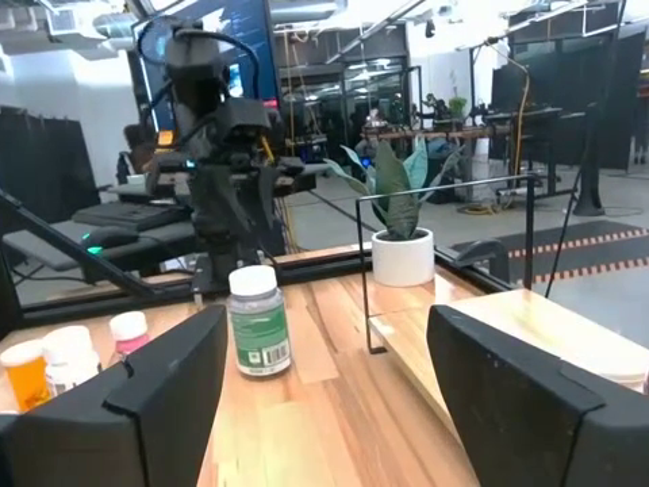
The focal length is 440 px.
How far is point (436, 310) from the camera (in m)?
0.103
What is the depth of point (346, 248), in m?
0.905
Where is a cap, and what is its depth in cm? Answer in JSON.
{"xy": [250, 279], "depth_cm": 46.1}
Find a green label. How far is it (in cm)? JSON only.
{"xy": [260, 329], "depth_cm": 45.8}
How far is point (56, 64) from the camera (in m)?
4.383
